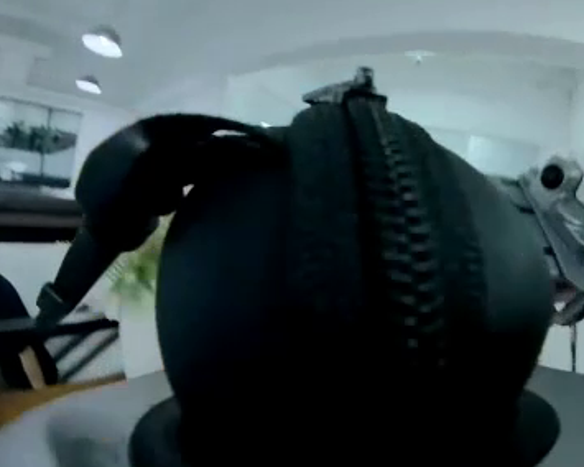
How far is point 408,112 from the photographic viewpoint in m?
2.609

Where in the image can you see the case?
[356, 300]

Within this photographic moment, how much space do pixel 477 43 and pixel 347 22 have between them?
0.865m

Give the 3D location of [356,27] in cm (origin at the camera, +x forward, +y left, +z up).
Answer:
(131.3, -36.5, 137.5)

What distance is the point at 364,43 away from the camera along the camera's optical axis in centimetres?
136.6

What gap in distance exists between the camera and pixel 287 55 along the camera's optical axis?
6.031 feet

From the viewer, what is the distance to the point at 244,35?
2.001 m

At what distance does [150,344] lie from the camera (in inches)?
14.49

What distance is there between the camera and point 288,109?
3.741m

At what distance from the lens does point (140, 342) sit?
358mm

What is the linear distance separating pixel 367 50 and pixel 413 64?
4.092 feet

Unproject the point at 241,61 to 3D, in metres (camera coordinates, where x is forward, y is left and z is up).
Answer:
(2.223, 0.572, 1.707)

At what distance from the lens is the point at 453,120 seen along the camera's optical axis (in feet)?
7.498

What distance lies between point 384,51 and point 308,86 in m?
2.197

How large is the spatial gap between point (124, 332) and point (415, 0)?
1.893 m
